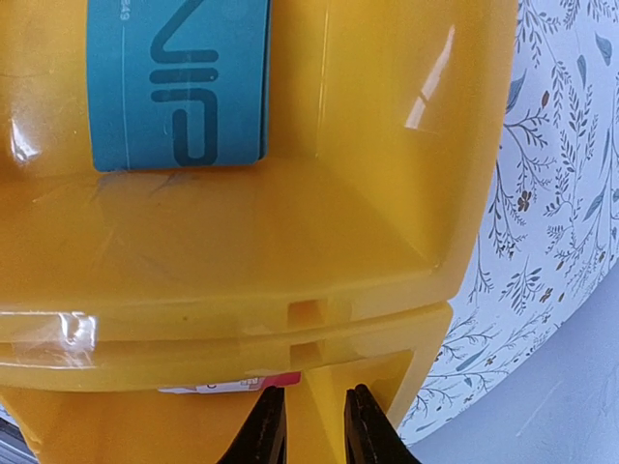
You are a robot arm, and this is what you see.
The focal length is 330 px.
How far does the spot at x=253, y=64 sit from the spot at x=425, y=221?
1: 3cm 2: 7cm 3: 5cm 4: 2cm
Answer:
2
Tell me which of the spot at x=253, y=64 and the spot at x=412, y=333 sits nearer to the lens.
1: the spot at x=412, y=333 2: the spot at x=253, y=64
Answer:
1
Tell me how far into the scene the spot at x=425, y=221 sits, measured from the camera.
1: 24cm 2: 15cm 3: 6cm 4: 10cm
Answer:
3
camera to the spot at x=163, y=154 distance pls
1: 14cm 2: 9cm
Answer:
2
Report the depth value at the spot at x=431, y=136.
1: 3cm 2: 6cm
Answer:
2
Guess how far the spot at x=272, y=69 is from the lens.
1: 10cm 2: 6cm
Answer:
1
